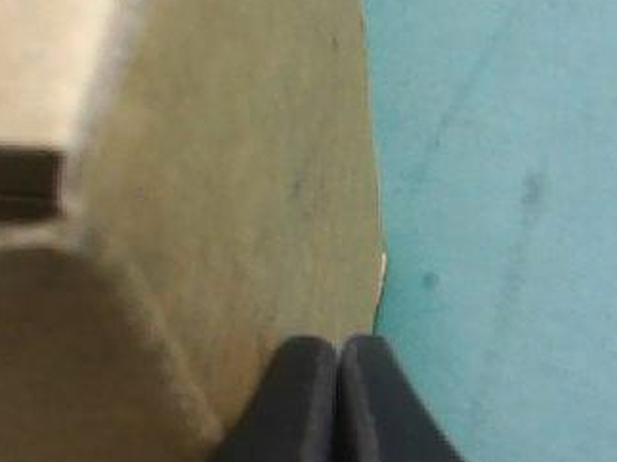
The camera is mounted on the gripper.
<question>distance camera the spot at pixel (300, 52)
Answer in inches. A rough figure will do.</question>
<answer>5in.</answer>
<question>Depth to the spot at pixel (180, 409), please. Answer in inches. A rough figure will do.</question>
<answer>3in.</answer>
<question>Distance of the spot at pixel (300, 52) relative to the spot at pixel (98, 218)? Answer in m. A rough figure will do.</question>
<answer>0.06m.</answer>
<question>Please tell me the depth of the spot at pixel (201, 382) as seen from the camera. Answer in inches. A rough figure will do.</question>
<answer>3in.</answer>
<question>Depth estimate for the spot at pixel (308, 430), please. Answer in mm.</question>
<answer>95mm.</answer>
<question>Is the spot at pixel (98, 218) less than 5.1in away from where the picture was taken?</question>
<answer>Yes.</answer>
